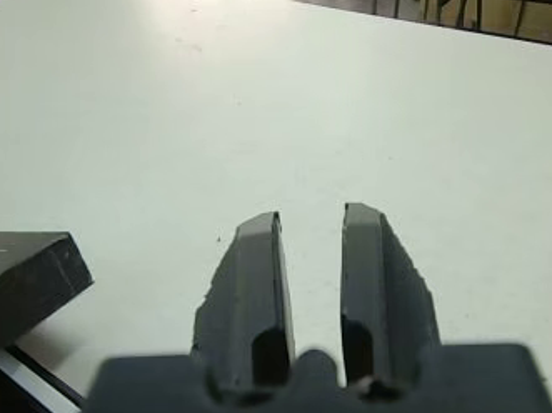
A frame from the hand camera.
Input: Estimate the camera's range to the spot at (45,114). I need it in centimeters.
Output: Roughly 45.6 centimeters from the viewpoint.
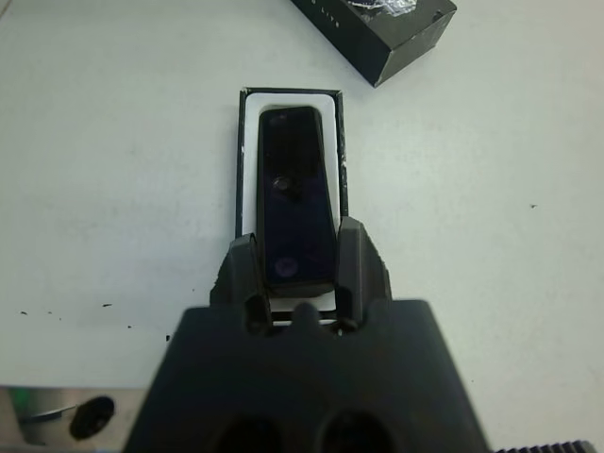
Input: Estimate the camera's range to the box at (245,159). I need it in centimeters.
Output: Roughly 12.1 centimeters from the viewpoint.
